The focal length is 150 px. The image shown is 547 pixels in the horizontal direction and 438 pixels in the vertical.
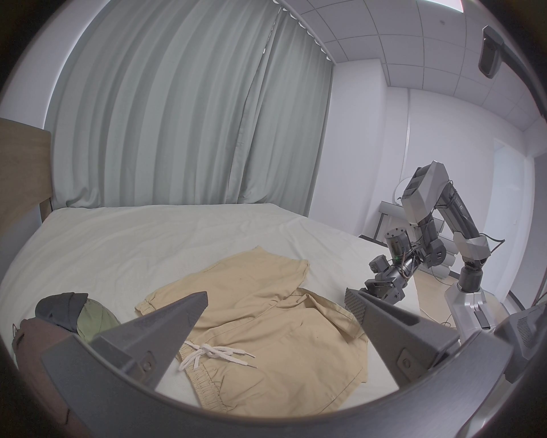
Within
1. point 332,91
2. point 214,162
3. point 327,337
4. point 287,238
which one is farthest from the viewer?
point 332,91

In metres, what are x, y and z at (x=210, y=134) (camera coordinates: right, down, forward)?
(-0.496, -0.678, 1.024)

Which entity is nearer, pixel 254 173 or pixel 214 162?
pixel 214 162

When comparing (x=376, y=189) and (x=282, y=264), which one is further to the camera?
(x=376, y=189)

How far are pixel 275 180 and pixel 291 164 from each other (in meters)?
0.341

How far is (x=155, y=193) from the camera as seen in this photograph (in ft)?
2.914

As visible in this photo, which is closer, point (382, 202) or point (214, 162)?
point (214, 162)

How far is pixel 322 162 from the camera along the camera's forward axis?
82.84 inches

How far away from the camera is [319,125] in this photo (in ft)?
6.112

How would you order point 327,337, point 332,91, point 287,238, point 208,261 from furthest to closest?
point 332,91 > point 287,238 > point 208,261 > point 327,337

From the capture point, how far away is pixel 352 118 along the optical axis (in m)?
1.735

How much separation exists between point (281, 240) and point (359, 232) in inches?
78.95

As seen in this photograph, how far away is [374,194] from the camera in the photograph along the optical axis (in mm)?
2132

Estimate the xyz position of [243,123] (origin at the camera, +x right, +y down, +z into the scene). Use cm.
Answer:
(-26.4, -84.2, 114.4)

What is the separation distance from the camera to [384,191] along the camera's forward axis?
2.044m

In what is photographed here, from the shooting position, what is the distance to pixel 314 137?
1875 millimetres

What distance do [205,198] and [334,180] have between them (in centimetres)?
176.8

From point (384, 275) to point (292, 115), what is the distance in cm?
180.0

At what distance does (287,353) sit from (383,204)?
2385 mm

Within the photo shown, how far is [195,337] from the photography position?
0.634 ft

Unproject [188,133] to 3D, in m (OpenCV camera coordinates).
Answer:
(-0.618, -0.632, 0.895)

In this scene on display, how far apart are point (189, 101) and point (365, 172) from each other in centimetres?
215.7

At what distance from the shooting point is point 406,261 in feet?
0.890
